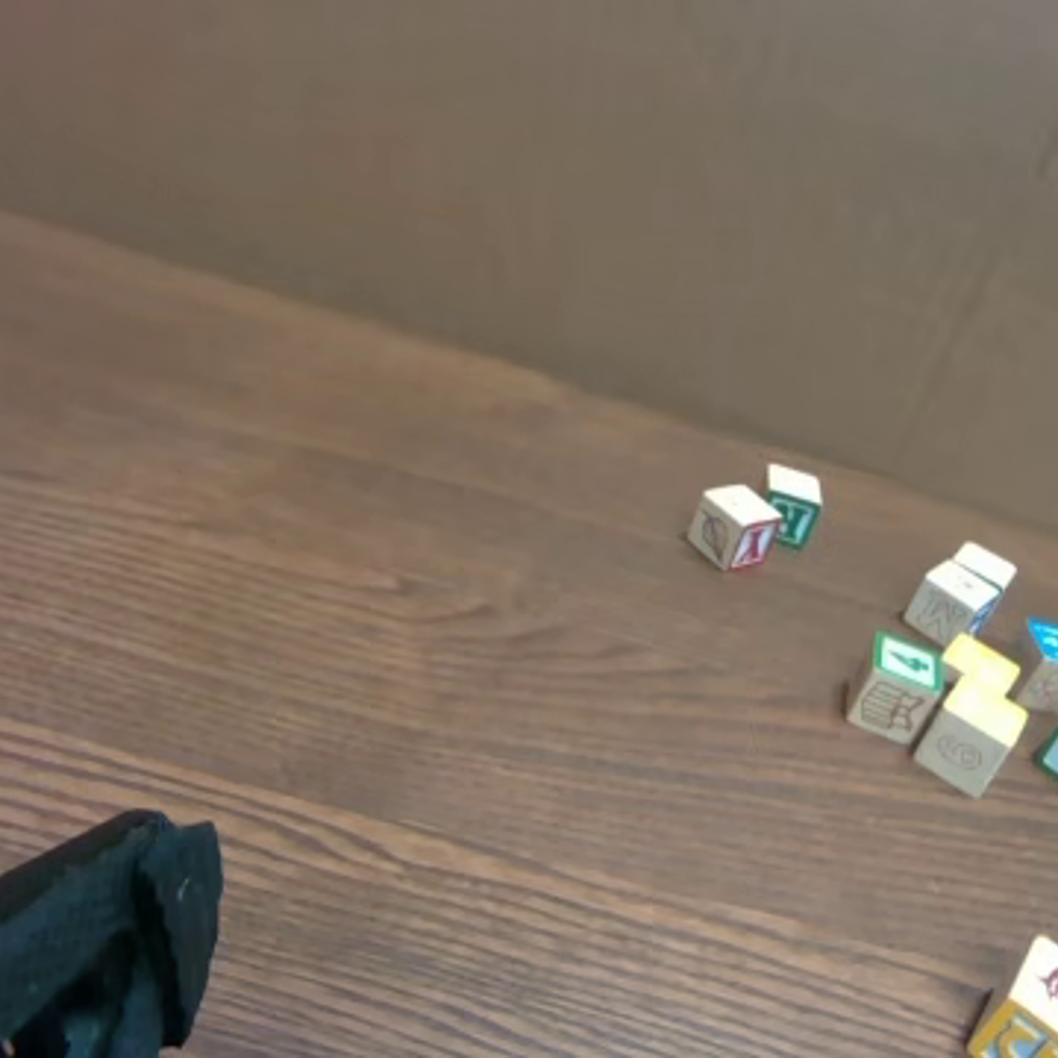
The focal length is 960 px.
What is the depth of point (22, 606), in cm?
31.9
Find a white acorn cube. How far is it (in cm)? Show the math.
Pixel: (733, 524)
Opposite edges: (702, 501), (765, 553)
Size in pixels = √((765 - 702)² + (553 - 501)²) = 82 px
Real size ≈ 4.1 cm
Distance = focal length · real size / size in pixels = 960 · 4.1 / 82 = 48.0 cm
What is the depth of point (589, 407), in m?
0.594
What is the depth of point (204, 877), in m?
0.095
